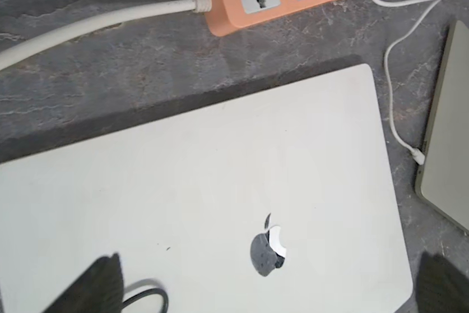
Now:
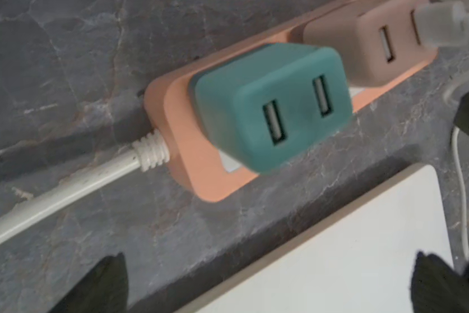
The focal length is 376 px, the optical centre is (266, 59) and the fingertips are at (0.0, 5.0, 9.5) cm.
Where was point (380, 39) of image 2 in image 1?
out of view
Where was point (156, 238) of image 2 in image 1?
[197, 61]
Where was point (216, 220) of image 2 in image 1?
[232, 63]
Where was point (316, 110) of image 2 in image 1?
out of view
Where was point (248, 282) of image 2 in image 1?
[252, 96]
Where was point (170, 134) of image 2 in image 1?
out of view
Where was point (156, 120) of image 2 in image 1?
out of view
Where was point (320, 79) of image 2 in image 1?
out of view
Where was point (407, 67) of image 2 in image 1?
out of view
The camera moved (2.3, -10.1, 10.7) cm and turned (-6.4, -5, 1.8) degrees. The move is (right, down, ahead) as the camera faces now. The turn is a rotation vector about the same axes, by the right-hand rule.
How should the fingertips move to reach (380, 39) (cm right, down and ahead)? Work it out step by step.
Same point in image 1: out of view, so can't triangulate
Estimated depth ≈ 13.2 cm
Right of the camera = (x − centre x) × depth / focal length = (380 − 266) × 13.2 / 376 = 4.0 cm
Down from the camera = (y − centre y) × depth / focal length = (39 − 59) × 13.2 / 376 = -0.7 cm
From the fingertips = (right, down, depth) − fingertips = (4.0, -0.7, 13.2) − (0.0, 5.0, 9.5) = (4.0, -5.7, 3.7) cm
Is that point where the fingertips would close? no
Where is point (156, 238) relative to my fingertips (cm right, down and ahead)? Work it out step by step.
Same point in image 1: (197, 61)
Lens distortion: small
Corrected for the turn = (197, 61) rotated by (6.4, 5, -1.8) degrees = (230, 21)
Shift in y = 21 − 238 = -217 px
Pixels from centre = 21 − 59 = -38 px
Depth = (focal length × move down − pixels from centre × move ahead) / shift = (376 × (-10.1) − (-38) × 10.7) / (-217) = (-3797.6 − (-406.6)) / (-217) = -3391 / (-217) = 15.6 cm
Right of the camera ≈ -4.6 cm
Down from the camera ≈ 7.0 cm
From the fingertips = (right, down, depth) − fingertips = (-4.6, 7.0, 15.6) − (0.0, 5.0, 9.5) = (-4.6, 2.0, 6.1) cm
Is that point where the fingertips would close? no
